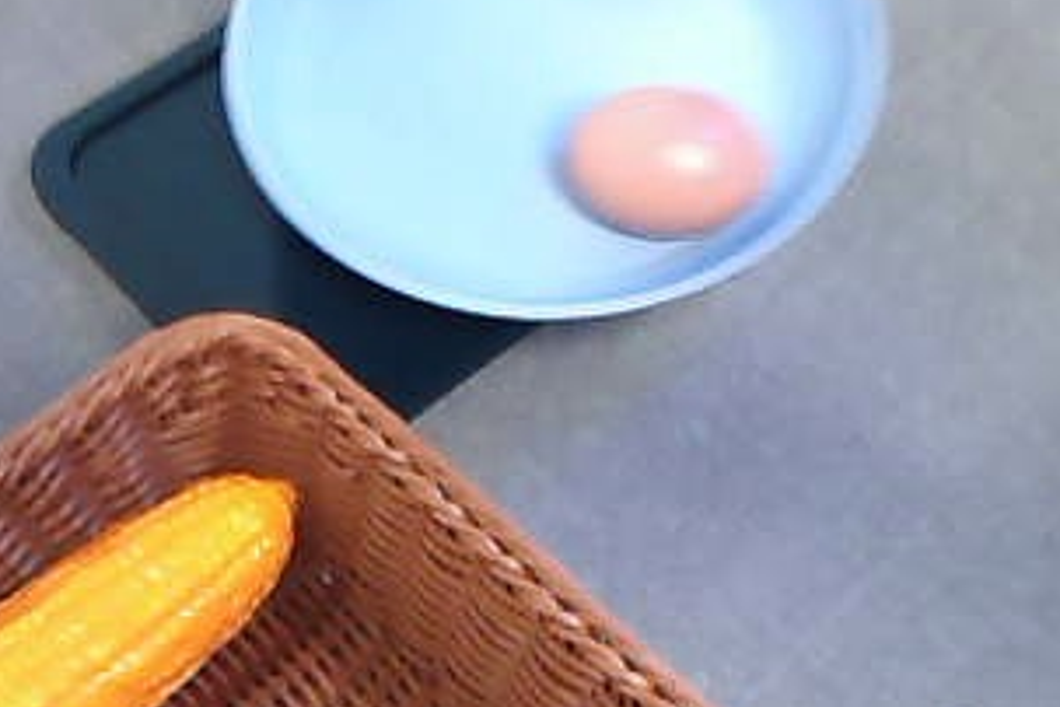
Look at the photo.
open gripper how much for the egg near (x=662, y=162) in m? 0.067 meters
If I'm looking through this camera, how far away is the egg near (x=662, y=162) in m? 0.528 meters
